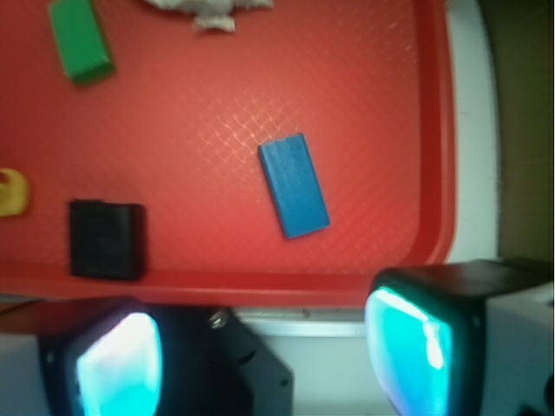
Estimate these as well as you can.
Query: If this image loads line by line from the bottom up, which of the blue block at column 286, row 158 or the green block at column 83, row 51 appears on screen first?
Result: the blue block
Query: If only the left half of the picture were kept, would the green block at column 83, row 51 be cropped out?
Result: no
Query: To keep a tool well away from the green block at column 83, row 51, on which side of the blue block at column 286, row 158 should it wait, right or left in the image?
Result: right
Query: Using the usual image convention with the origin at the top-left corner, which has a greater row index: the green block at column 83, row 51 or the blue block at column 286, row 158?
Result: the blue block
